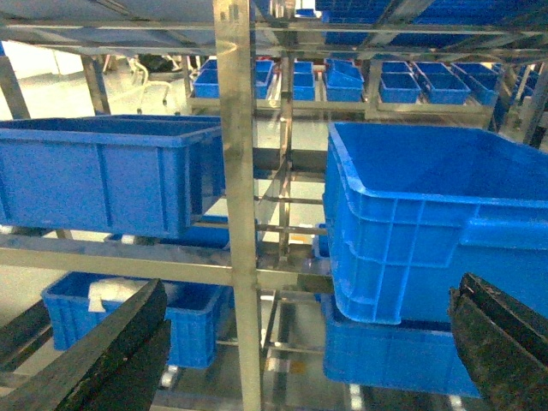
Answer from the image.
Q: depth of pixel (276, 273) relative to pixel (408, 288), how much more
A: 150 mm
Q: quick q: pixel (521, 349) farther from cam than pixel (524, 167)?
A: no
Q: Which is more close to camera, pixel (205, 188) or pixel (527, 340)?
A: pixel (527, 340)
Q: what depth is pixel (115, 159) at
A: 551 mm
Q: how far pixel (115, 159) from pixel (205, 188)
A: 181 mm
